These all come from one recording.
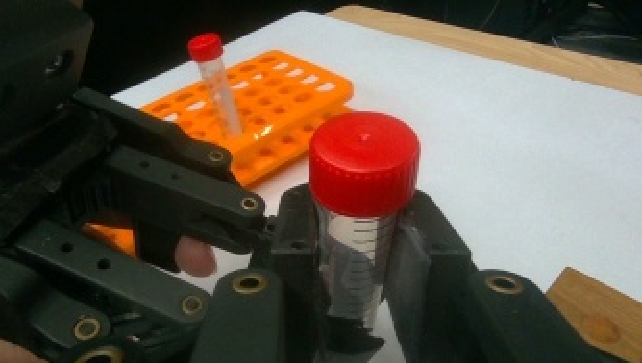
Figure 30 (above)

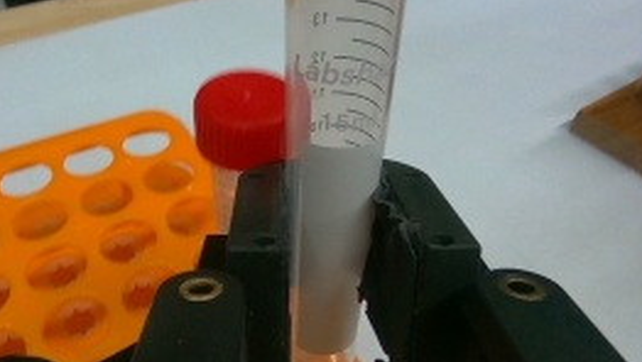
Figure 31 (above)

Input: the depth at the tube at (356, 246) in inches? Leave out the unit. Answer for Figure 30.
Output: 3.0
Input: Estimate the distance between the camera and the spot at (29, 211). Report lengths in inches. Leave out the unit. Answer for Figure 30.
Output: 3.9
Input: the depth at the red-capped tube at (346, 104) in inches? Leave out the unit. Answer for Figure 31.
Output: 2.7
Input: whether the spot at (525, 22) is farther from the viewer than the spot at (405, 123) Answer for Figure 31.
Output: Yes
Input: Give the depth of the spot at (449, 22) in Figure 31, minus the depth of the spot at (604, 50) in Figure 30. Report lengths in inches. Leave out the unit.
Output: -49.4
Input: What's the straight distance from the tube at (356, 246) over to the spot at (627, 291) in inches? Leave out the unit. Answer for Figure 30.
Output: 8.8
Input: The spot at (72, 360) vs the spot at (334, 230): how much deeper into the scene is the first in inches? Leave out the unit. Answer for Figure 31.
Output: 2.0
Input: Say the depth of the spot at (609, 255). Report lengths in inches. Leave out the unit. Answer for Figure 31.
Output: 9.7
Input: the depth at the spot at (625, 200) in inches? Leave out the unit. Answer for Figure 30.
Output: 10.8
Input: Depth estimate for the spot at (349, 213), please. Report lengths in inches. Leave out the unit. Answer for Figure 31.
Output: 3.1
